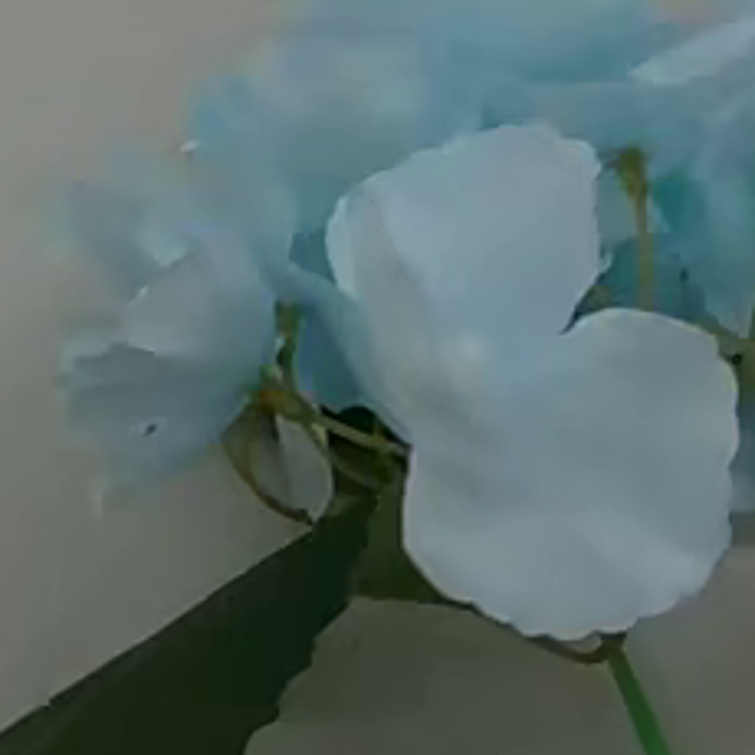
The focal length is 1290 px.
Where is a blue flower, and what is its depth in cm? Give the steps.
Pixel: (539, 464)
Edges: (470, 135), (620, 628)
Size in pixels = √((620 − 470)² + (628 − 135)²) = 515 px
Physical size ≈ 6.0 cm
Distance = focal length × physical size ÷ size in pixels = 1290 × 6.0 ÷ 515 = 15.0 cm
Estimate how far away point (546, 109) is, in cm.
17.0
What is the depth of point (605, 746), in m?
0.242
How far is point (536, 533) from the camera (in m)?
0.146
